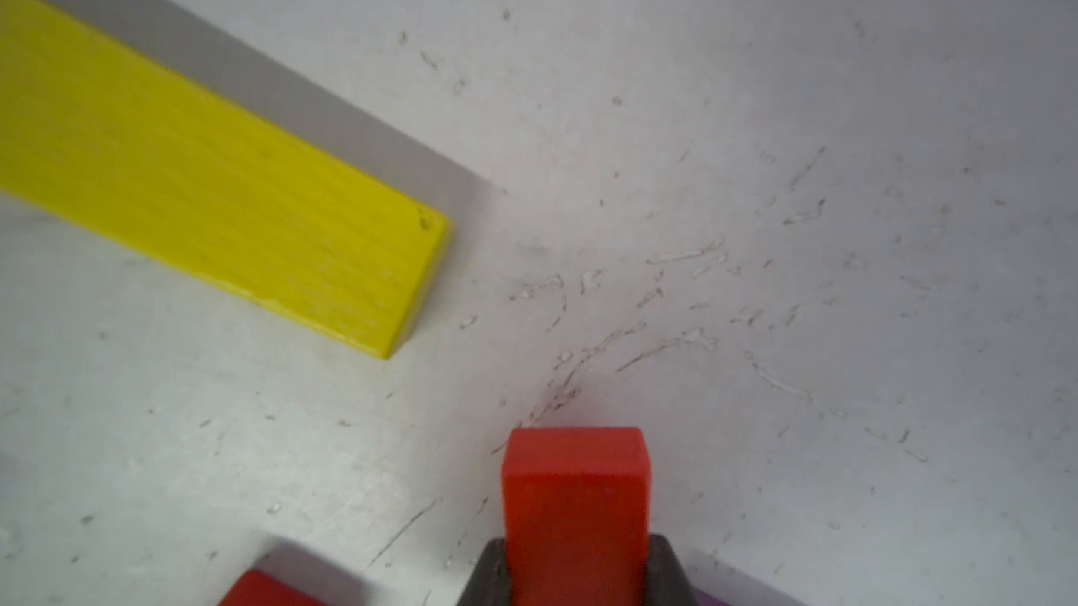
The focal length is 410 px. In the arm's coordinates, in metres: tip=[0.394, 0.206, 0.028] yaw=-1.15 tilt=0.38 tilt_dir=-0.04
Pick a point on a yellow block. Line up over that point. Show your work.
Yellow block: pixel (125, 149)
Going straight down, the gripper lands at: (574, 562)
Gap right in the picture ≈ -0.076 m
Gap up in the picture ≈ 0.081 m
Picture right, in the arm's axes = (cos(yaw), sin(yaw)) = (cos(-1.15), sin(-1.15)) = (0.408, -0.913)
Picture up, in the arm's axes = (-sin(yaw), cos(yaw)) = (0.913, 0.408)
Move = gap right * picture right + gap up * picture up = -0.076 * (0.408, -0.913) + 0.081 * (0.913, 0.408) = (0.043, 0.102) m
New position = tip + move = (0.394, 0.206) + (0.043, 0.102) = (0.437, 0.308) m
Length of the move = sqrt(0.043^2 + 0.102^2) = 0.111 m
Already lined up (within 0.02 m)? 0.111 >= 0.02, so no
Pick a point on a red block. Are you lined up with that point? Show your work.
Red block: pixel (577, 474)
Going straight down, the gripper lands at: (574, 562)
Gap right in the picture ≈ -0.002 m
Gap up in the picture ≈ 0.027 m
Picture right, in the arm's axes = (cos(yaw), sin(yaw)) = (cos(-1.15), sin(-1.15)) = (0.408, -0.913)
Picture up, in the arm's axes = (-sin(yaw), cos(yaw)) = (0.913, 0.408)
Move = gap right * picture right + gap up * picture up = -0.002 * (0.408, -0.913) + 0.027 * (0.913, 0.408) = (0.024, 0.013) m
New position = tip + move = (0.394, 0.206) + (0.024, 0.013) = (0.418, 0.219) m
Length of the move = sqrt(0.024^2 + 0.013^2) = 0.027 m
Lined up (within 0.02 m)? 0.027 >= 0.02, so no
